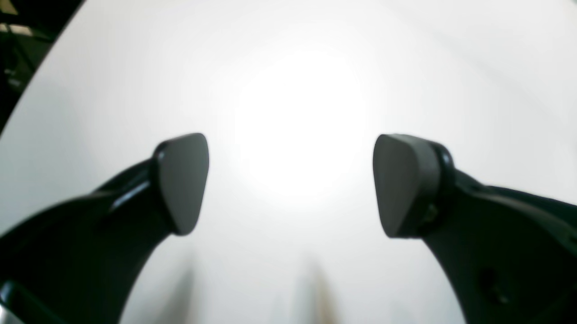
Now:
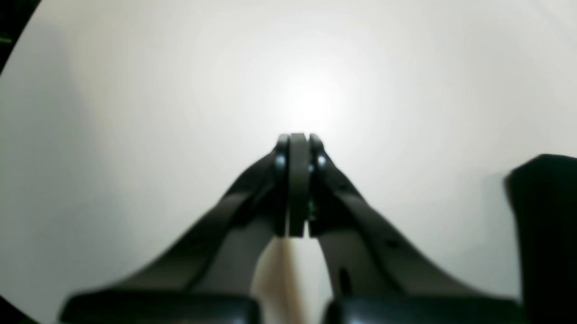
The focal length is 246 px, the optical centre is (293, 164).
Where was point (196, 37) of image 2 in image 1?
[207, 100]
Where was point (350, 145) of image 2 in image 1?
[346, 198]
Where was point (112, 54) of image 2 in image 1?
[126, 113]
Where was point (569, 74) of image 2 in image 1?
[515, 137]
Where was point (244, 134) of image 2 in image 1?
[253, 189]
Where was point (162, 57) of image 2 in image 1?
[175, 118]
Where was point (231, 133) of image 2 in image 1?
[240, 189]
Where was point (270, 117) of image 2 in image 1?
[276, 173]
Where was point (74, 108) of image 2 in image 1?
[87, 164]
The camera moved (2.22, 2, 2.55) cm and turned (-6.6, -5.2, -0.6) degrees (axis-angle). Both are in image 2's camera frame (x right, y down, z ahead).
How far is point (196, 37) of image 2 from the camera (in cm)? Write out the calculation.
Match in image 1: (207, 100)
Lens distortion: small
Corrected for the turn = (207, 100) rotated by (6.6, 5.2, 0.6) degrees = (229, 70)
Disparity in x = 229 − 196 = 33 px
Pixels from centre = 229 − 293 = -64 px
Depth = (focal length × move right − pixels from centre × move ahead) / disparity = (246 × 2.22 − (-64) × 2.55) / 33 = (546.12 − (-163.2)) / 33 = 709.32 / 33 = 21.5 cm
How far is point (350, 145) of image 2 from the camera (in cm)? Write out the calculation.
Match in image 1: (346, 198)
Lens distortion: small
Corrected for the turn = (346, 198) rotated by (6.6, 5.2, 0.6) degrees = (369, 171)
Disparity in y = 171 − 145 = 26 px
Pixels from centre = 171 − 164 = 7 px
Depth = (focal length × move down − pixels from centre × move ahead) / disparity = (246 × 2 − 7 × 2.55) / 26 = (492 − 17.85) / 26 = 474.15 / 26 = 18.2 cm
